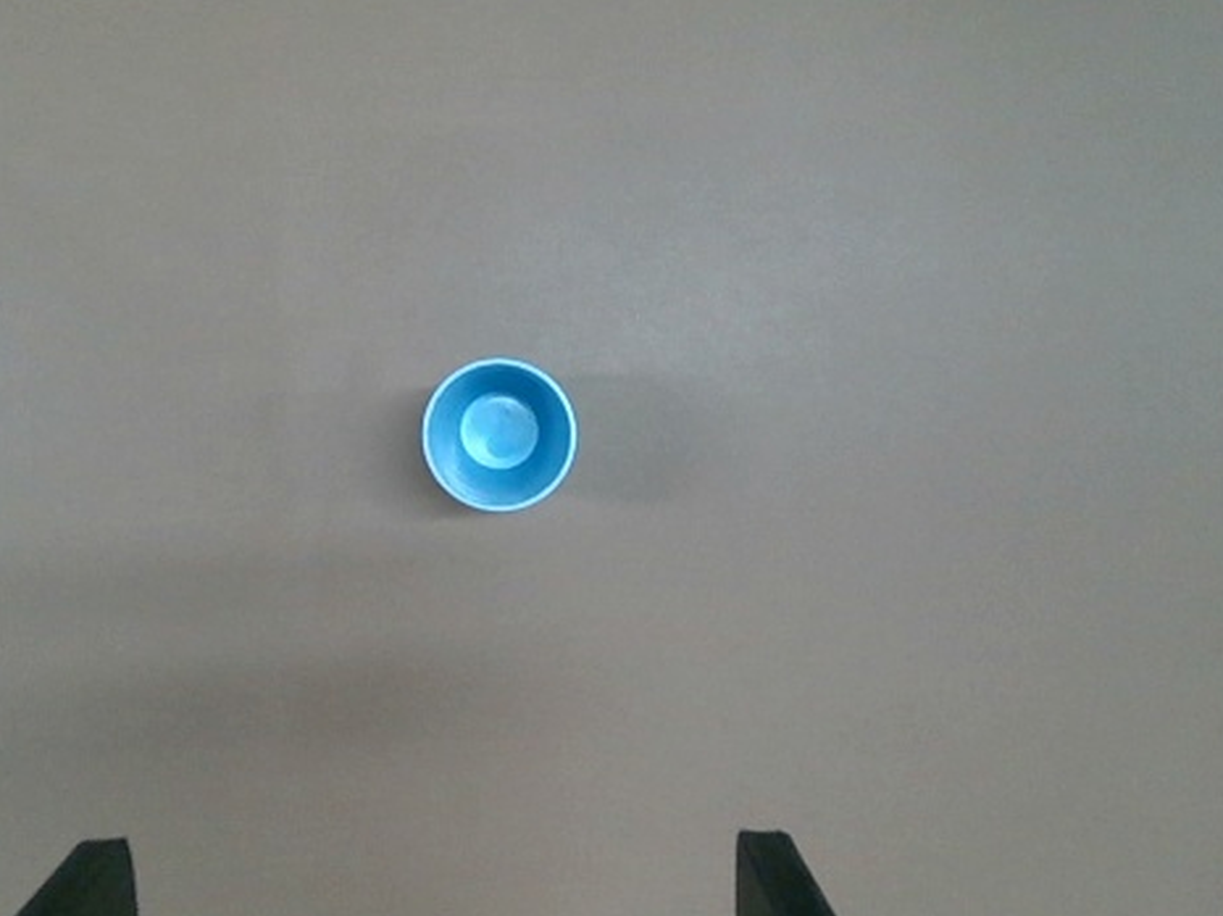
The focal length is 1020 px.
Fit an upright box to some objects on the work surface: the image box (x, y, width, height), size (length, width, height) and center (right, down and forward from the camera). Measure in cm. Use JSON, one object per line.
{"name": "blue cup", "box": [423, 358, 153, 155], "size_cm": [8.4, 8.3, 4.0], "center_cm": [-6.6, -1.5, 60.2]}

